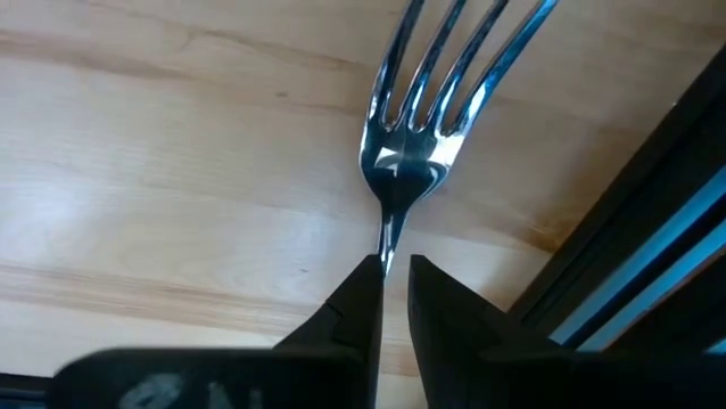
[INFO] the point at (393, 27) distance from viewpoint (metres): 0.08
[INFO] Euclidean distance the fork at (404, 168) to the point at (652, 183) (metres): 0.07
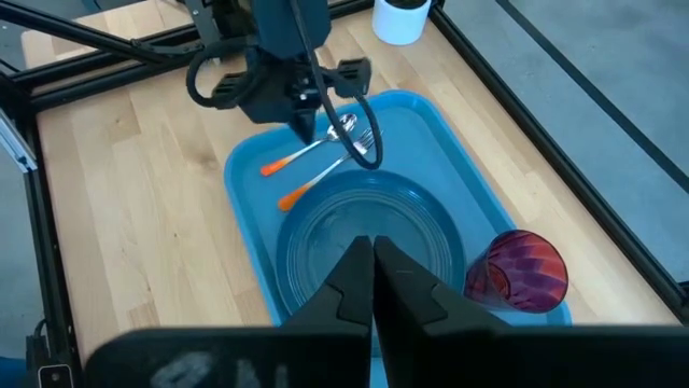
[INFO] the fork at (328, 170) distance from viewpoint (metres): 0.53
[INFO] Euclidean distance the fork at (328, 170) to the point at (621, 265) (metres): 0.44
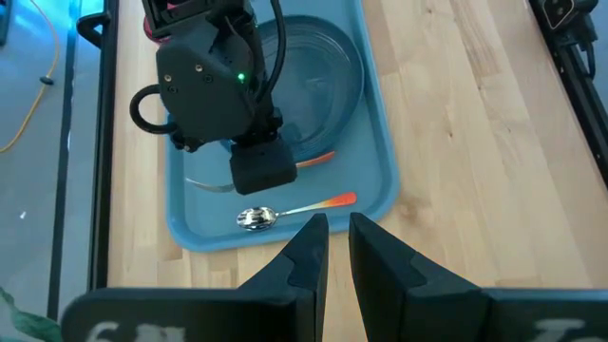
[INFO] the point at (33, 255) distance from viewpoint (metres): 1.64
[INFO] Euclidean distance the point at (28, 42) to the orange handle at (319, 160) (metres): 2.68
